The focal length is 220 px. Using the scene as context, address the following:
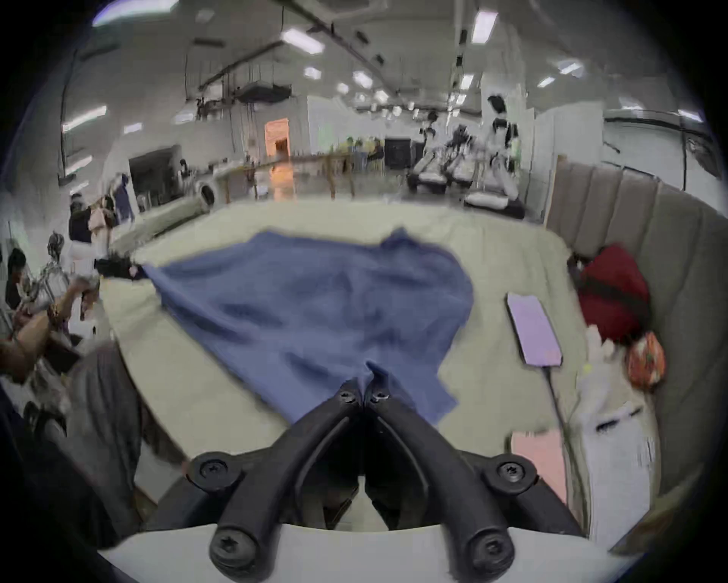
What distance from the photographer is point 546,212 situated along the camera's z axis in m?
2.133

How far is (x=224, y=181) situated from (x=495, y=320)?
10.347ft

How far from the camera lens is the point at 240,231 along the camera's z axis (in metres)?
0.730

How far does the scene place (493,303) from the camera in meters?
0.342

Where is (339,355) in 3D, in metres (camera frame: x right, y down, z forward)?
(-0.027, 0.072, 0.234)

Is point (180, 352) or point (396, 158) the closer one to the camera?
point (180, 352)

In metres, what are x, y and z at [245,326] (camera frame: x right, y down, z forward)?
(-0.172, 0.050, 0.279)

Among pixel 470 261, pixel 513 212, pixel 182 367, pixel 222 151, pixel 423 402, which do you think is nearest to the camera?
pixel 423 402

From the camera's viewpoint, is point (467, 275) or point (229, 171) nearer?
point (467, 275)

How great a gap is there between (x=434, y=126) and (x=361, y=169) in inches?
158.63

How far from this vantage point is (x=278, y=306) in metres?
0.314

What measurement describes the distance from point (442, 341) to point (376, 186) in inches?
179.00

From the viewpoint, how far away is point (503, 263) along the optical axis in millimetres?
458

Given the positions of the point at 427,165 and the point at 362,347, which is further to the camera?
the point at 427,165

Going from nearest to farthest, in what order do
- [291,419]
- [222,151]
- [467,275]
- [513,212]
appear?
[291,419] < [467,275] < [513,212] < [222,151]

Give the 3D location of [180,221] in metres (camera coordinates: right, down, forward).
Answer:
(-1.854, -0.710, 1.577)

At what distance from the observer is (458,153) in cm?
369.6

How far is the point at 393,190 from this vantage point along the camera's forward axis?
3815mm

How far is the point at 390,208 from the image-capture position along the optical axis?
87.7cm

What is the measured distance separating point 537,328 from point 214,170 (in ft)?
10.862

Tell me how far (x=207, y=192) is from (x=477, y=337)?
3.418 metres

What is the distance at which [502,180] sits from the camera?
179.7 cm

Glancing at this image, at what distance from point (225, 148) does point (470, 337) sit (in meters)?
8.840
